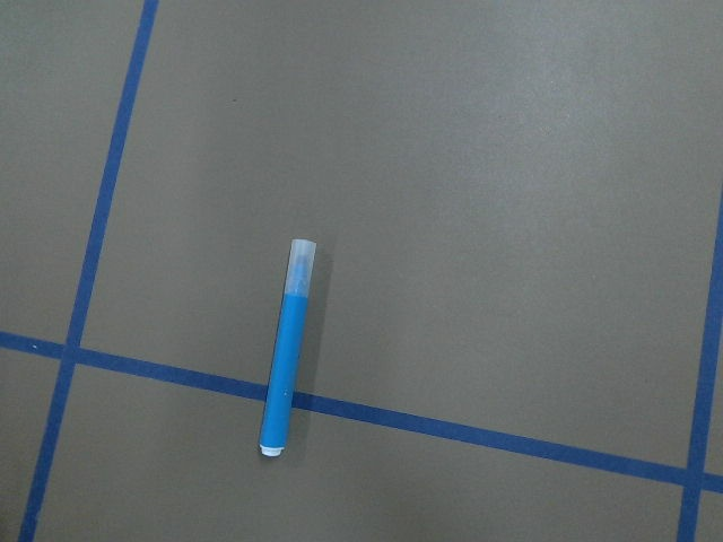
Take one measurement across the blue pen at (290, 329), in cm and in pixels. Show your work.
Physical span ≈ 13.2 cm
Opposite edges: (270, 455), (305, 241)
Apparent span = √((305 − 270)² + (455 − 241)²) = 217 px
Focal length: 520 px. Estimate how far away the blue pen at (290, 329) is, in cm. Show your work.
Distance from the camera = focal length × physical span / apparent span = 520 × 13.2 / 217 = 31.6 cm
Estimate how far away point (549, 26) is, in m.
0.347
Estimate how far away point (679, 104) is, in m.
0.335
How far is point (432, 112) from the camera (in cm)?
34.5
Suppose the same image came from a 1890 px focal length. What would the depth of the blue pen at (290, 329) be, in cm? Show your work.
Distance from the camera = focal length × physical span / apparent span = 1890 × 13.2 / 217 = 115.0 cm
